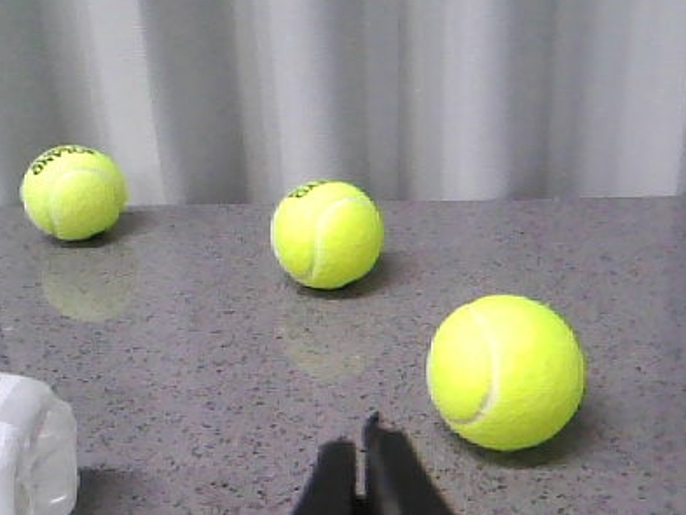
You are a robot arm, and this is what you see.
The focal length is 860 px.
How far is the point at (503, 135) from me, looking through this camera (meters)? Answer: 0.662
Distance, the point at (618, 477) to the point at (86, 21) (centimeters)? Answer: 49.6
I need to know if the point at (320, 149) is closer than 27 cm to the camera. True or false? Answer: false
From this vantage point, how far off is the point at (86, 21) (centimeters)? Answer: 64.4
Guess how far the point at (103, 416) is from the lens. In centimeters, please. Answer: 41.9
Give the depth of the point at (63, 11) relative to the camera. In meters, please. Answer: 0.651
